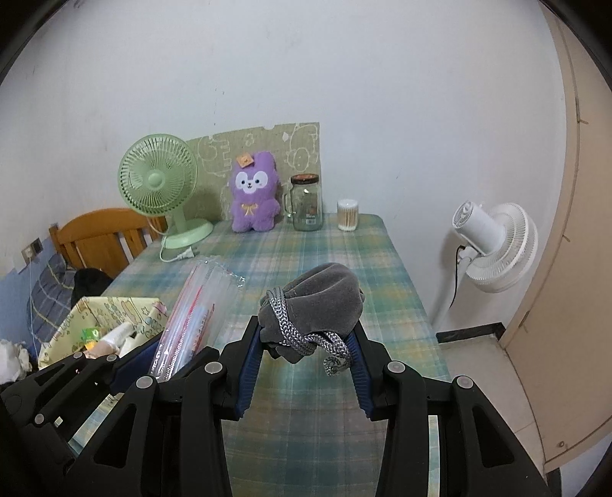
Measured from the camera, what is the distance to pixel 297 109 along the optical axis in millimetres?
549

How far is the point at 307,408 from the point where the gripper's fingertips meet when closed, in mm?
167

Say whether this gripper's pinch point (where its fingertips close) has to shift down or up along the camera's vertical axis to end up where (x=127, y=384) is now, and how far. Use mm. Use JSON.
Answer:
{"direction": "down", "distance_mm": 28}

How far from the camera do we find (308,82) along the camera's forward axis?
503 mm

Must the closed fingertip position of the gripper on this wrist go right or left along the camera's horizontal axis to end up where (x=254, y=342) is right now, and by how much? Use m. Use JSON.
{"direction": "left", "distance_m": 0.023}

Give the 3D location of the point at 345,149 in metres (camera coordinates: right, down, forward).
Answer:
(0.115, -0.320, 0.605)

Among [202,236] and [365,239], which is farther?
[202,236]

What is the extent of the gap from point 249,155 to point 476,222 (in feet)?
2.124

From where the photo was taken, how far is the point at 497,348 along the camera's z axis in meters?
0.949

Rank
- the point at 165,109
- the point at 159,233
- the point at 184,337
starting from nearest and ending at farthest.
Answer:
the point at 184,337 → the point at 165,109 → the point at 159,233

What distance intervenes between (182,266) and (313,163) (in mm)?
449

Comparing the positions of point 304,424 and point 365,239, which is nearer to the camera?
point 304,424

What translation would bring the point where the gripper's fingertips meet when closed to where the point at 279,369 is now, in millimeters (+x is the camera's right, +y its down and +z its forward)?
(-34, 101, 153)

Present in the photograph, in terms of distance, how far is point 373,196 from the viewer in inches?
26.53

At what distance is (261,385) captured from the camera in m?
0.262

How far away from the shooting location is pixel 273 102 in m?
0.539

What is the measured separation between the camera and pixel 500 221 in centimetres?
50.9

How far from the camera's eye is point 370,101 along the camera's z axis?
521mm

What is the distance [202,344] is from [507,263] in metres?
0.682

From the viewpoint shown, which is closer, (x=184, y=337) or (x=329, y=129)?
(x=184, y=337)

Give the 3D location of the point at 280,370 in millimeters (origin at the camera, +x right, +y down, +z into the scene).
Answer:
(-31, 138, 281)

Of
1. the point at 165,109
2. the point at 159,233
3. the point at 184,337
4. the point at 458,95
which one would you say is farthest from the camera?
the point at 159,233

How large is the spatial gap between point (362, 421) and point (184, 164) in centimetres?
60.8

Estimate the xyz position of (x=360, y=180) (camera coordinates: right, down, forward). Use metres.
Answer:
(0.164, -0.242, 0.651)

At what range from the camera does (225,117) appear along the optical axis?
0.561 meters

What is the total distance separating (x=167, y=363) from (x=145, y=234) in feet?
2.871

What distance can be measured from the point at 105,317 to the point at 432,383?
427 millimetres
